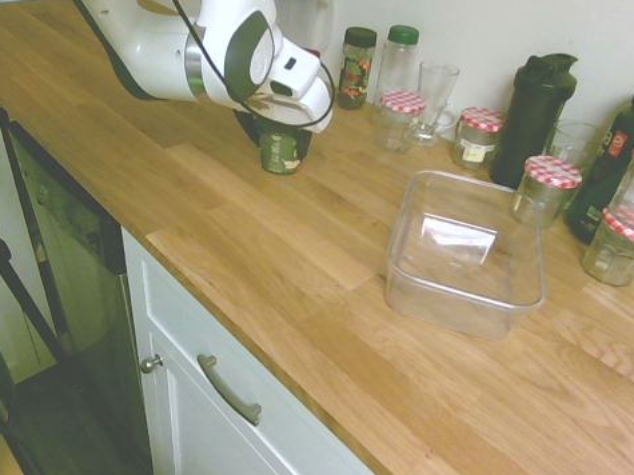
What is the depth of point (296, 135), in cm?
80.4
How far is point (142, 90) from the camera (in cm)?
61.8
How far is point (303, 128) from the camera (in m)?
0.78
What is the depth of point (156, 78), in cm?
59.3
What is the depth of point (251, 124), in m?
0.84
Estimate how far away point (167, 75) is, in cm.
58.6
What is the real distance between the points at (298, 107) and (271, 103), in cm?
4.4
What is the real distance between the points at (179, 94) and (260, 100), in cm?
17.9
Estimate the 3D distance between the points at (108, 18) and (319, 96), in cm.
28.8
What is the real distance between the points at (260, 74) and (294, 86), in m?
0.08
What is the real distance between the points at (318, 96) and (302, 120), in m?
0.05
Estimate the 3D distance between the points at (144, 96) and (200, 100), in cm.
7.6
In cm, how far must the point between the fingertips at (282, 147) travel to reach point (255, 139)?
4.7
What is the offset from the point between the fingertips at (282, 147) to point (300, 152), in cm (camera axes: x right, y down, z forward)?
3.1, 1.5, -3.7
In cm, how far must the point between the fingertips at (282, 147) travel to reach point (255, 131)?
5.3
